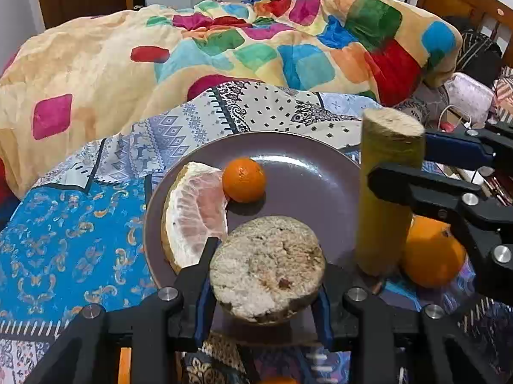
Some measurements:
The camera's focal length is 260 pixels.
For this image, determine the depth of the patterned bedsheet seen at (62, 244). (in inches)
7in

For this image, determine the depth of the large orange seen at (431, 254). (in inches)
6in

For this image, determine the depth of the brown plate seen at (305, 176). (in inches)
10in

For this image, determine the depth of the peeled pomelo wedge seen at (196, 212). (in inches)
7in

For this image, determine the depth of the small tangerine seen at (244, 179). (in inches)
8in

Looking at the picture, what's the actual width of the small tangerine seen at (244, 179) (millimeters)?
36mm

